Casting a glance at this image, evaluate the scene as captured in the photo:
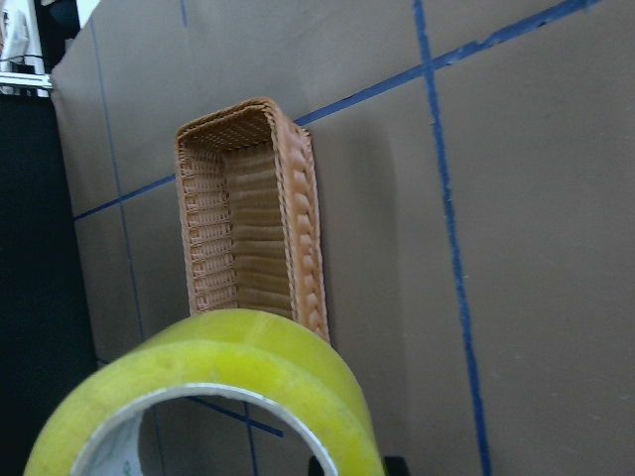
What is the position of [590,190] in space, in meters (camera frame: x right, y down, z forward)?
(0.185, -0.031, 0.311)

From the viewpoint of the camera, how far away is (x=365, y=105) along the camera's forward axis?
0.450m

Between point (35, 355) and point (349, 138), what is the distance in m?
1.195

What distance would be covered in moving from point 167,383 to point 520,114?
31.8cm

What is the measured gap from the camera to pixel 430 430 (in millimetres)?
439

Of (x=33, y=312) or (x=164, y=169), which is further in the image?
(x=33, y=312)

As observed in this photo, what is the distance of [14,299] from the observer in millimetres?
1225

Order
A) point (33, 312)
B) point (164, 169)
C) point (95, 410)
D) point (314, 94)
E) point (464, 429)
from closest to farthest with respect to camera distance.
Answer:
point (95, 410) → point (464, 429) → point (314, 94) → point (164, 169) → point (33, 312)

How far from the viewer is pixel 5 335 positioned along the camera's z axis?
1.208 m

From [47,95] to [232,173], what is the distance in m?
0.980

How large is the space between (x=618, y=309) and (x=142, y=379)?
31.1 centimetres

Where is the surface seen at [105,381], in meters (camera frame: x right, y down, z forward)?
(-0.056, 0.038, 0.120)

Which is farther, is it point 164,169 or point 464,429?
point 164,169

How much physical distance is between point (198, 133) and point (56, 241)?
92.4 cm

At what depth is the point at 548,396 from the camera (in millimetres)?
350

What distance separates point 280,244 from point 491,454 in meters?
0.320

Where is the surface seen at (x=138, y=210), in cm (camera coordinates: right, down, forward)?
(-36.6, -5.2, 93.0)

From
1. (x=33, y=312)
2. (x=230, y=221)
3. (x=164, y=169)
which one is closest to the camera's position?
(x=230, y=221)

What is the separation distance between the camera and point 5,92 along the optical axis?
124.4cm

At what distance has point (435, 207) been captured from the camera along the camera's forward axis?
0.405 meters

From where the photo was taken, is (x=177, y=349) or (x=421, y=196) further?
(x=421, y=196)

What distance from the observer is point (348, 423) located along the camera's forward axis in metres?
0.117

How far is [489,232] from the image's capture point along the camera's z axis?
1.213ft
